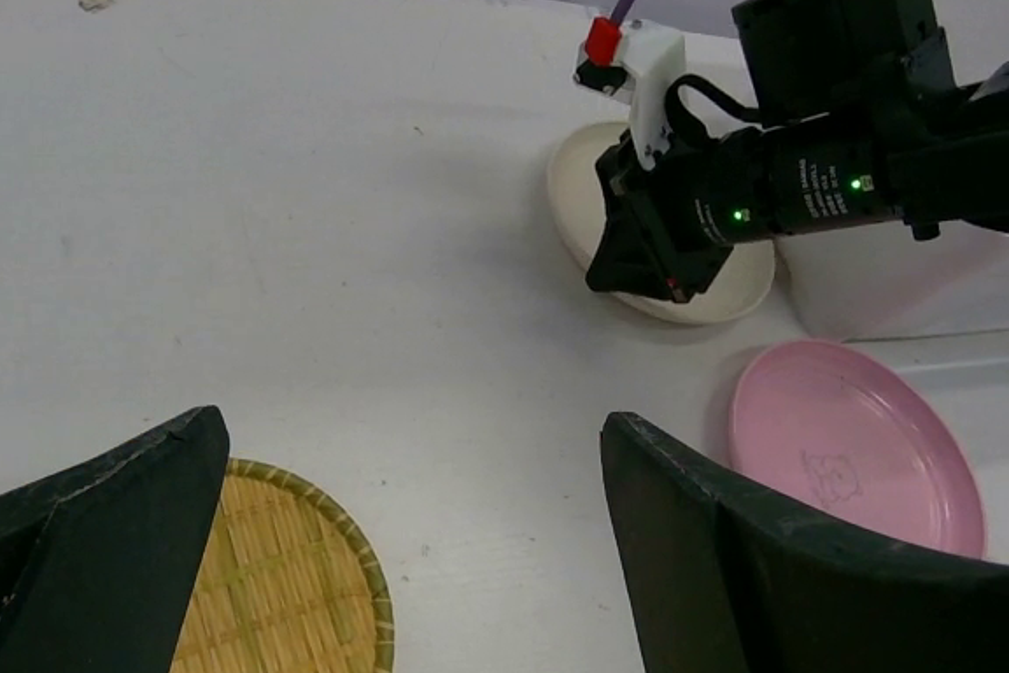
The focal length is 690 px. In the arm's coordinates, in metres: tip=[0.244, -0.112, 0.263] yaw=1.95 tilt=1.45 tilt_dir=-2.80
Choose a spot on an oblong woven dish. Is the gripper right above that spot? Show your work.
Oblong woven dish: at (282, 661)
Spot straight below the gripper: (289, 622)
Offset right in the image: about -0.001 m
Offset up in the image: about -0.018 m
Image right, in the arm's axes = (cos(yaw), sin(yaw)) = (cos(1.95), sin(1.95)) = (-0.370, 0.929)
Image up, in the arm's axes = (-sin(yaw), cos(yaw)) = (-0.929, -0.370)
Move = offset right * image right + offset up * image up = -0.001 * (-0.370, 0.929) + (-0.018) * (-0.929, -0.370) = (0.017, 0.006) m
Goal = tip + move = (0.244, -0.112) + (0.017, 0.006) = (0.261, -0.106) m
Length of the move = sqrt(0.017^2 + 0.006^2) = 0.018 m
Lined up (within 0.02 m)? 0.018 < 0.02, so yes
